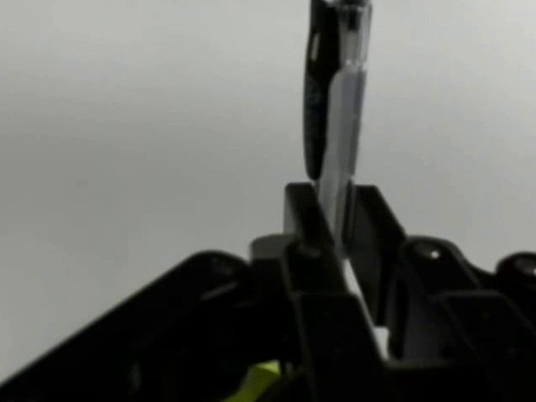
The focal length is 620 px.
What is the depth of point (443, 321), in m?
0.101
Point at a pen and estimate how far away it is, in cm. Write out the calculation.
Pixel: (340, 24)
Edge pixels: (304, 92), (362, 97)
Size in the image = √((362 - 304)² + (97 - 92)²) = 58 px
Real size ≈ 1.5 cm
Distance = focal length × real size / size in the image = 620 × 1.5 / 58 = 16.0 cm
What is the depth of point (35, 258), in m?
0.398
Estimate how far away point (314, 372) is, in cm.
8.6
